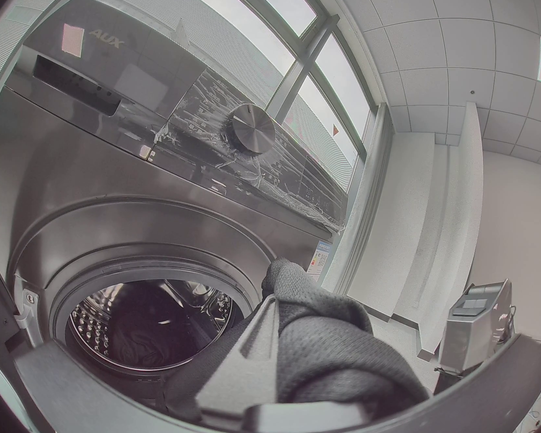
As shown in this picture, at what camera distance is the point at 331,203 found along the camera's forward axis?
31.9 cm

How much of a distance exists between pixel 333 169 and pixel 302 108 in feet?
2.427

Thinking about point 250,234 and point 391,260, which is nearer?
point 250,234

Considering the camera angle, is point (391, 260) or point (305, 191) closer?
point (305, 191)

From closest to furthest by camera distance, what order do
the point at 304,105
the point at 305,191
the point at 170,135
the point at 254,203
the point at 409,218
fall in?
1. the point at 170,135
2. the point at 254,203
3. the point at 305,191
4. the point at 304,105
5. the point at 409,218

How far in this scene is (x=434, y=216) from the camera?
1.816 meters

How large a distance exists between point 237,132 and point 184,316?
1.948 feet

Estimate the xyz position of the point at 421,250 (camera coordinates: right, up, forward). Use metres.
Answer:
(2.133, -0.520, 1.859)

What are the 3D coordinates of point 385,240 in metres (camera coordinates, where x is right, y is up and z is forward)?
(1.605, -0.358, 2.068)

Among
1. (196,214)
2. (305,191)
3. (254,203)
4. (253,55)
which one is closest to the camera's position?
(196,214)

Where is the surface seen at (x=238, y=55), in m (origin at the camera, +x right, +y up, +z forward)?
(-0.216, 0.973, 0.771)

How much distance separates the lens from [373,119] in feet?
6.458

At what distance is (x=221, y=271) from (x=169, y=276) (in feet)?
0.222

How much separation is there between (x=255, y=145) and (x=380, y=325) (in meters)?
2.498

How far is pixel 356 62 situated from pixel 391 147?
58.06 inches

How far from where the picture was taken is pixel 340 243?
1789mm

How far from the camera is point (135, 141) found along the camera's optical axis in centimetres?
11.8

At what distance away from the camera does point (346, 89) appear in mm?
1489

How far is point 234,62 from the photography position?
0.773 m

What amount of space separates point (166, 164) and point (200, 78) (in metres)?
0.095

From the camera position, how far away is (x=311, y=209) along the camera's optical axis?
0.273m

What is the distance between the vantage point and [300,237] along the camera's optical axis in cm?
28.7

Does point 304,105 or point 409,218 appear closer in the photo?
point 304,105
